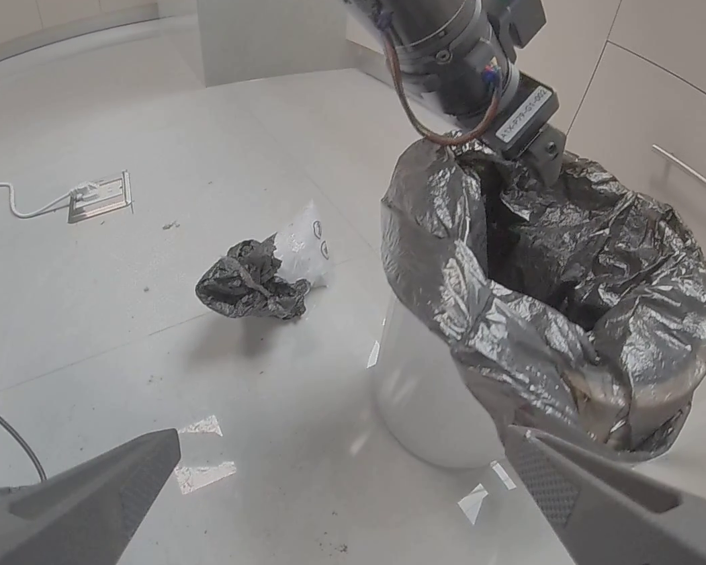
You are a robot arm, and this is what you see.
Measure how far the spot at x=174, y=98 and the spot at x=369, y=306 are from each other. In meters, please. That's roughly 0.830 m.
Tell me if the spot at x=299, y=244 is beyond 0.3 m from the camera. yes
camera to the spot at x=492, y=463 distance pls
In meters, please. Roughly 0.334 m.
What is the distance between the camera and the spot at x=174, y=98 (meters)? About 0.815 m.
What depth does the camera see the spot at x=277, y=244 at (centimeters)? 40.1 cm, roughly.
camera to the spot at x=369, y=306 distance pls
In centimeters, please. Maybe 45.0 cm.
